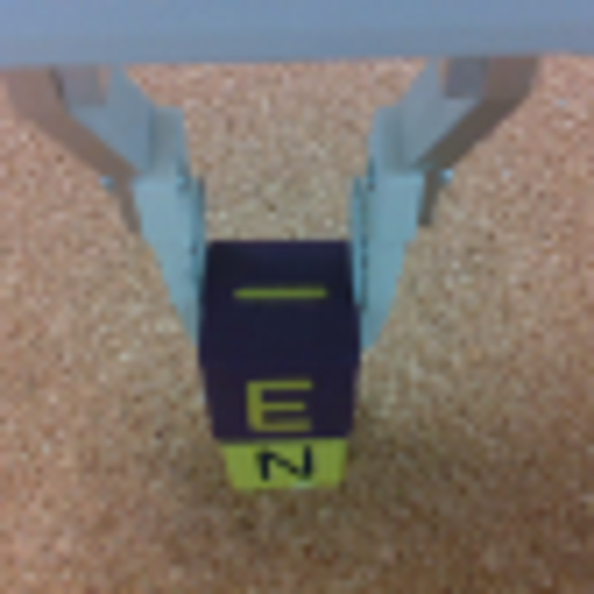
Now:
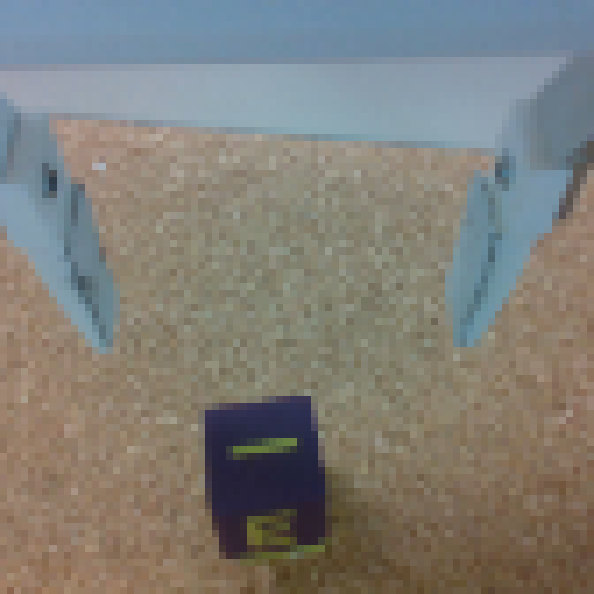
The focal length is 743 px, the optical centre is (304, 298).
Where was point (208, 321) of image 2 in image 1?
[224, 221]
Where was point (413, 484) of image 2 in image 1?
[451, 418]
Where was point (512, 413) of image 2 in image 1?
[579, 345]
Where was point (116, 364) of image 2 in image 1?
[115, 260]
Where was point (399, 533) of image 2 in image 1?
[431, 473]
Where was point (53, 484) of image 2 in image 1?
[29, 387]
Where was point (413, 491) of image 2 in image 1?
[452, 426]
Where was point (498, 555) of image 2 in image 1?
[552, 507]
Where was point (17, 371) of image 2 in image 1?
[4, 260]
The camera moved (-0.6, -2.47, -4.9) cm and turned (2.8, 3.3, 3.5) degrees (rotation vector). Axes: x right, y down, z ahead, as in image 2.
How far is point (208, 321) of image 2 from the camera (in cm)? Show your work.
In image 1: (224, 221)
Lens distortion: small
With the camera's turn undone = (224, 221) rotated by (-2.8, -3.3, -3.5) degrees = (177, 263)
Shift in y = 263 - 321 = -58 px
Pixels from centre = 263 - 298 = -35 px
Depth = (focal length * move down - pixels from centre * move ahead) / shift = (743 * (-2.47) - (-35) * (-4.9)) / (-58) = (-1835.21 - 171.5) / (-58) = -2006.71 / (-58) = 34.6 cm
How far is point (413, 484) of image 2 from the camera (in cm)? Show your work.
In image 1: (451, 418)
Lens distortion: small
With the camera's turn undone = (451, 418) rotated by (-2.8, -3.3, -3.5) degrees = (416, 446)
Shift in y = 446 - 484 = -38 px
Pixels from centre = 446 - 298 = 148 px
Depth = (focal length * move down - pixels from centre * move ahead) / shift = (743 * (-2.47) - 148 * (-4.9)) / (-38) = (-1835.21 - (-725.2)) / (-38) = -1110.01 / (-38) = 29.2 cm
